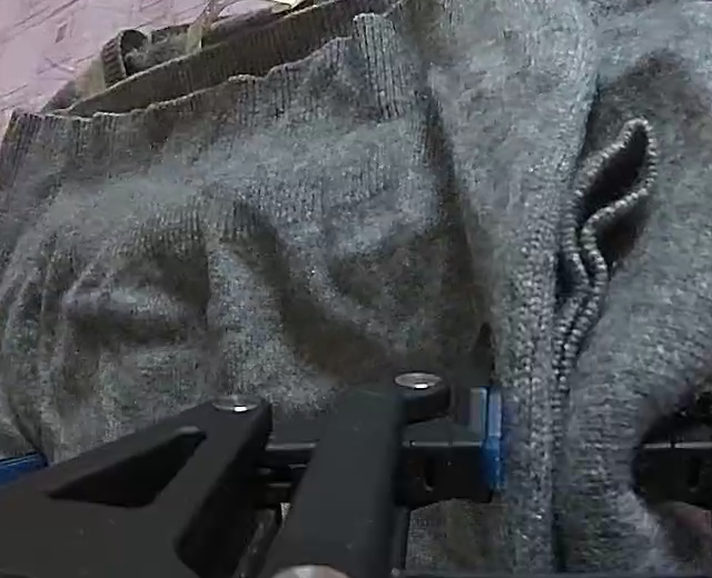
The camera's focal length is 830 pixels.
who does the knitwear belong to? can't tell from the photo
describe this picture A black gripper with blue parts is up against a rumpled grey knit garment with ribbed edging, with a pinkish surface behind it at the top left.
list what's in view grey knit garment, black gripper with blue parts, pinkish surface
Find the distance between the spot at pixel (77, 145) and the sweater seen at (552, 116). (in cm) The distance is about 24.6 cm.
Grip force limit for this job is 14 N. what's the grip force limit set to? The grip force limit is 14 N.
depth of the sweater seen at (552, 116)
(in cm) Its depth is about 15.2 cm.
